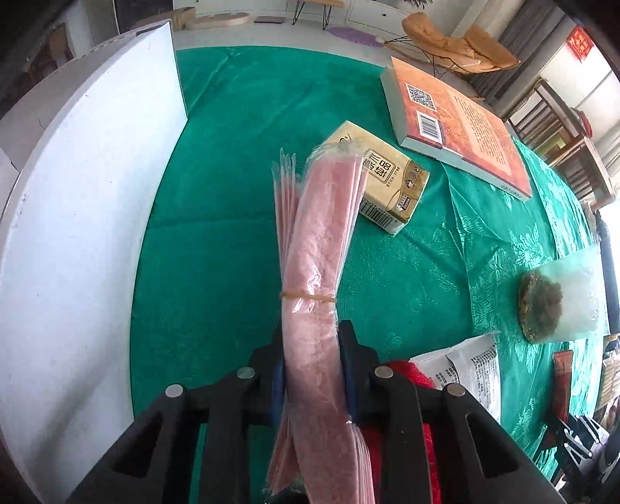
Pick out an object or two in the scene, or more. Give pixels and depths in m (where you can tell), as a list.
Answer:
- orange book (461,124): 0.183 m
- tissue pack (391,182): 0.136 m
- white box wall (78,233)

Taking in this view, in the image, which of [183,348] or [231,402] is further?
[183,348]

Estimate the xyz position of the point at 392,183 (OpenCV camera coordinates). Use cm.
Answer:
(4.9, -5.1, 13.6)

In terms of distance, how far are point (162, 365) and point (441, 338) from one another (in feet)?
0.569

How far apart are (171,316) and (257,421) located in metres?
0.082

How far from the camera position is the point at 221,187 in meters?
0.140

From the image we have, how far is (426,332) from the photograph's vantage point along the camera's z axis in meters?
0.139

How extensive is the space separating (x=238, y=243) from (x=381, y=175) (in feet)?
0.310

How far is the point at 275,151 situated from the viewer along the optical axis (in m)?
0.155

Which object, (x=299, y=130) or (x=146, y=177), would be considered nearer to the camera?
(x=146, y=177)

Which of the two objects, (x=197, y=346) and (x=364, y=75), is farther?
(x=364, y=75)

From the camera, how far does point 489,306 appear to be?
0.154 meters

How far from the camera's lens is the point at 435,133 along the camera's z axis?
6.64 inches

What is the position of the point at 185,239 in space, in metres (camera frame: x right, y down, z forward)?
(-0.076, -0.015, 0.126)

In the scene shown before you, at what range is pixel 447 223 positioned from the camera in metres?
0.166

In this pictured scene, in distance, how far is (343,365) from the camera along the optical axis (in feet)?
0.289

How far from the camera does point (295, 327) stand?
0.310 feet

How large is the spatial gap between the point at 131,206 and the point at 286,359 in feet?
0.385
